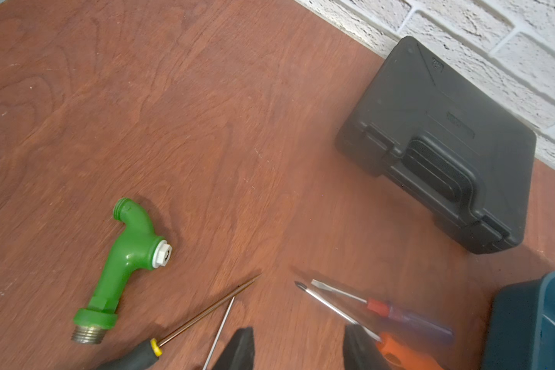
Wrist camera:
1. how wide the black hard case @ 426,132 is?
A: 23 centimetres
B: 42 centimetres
A
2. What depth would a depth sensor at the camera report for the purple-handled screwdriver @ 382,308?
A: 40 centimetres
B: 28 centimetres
B
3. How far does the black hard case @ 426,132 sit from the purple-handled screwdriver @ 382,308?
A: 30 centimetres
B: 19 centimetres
B
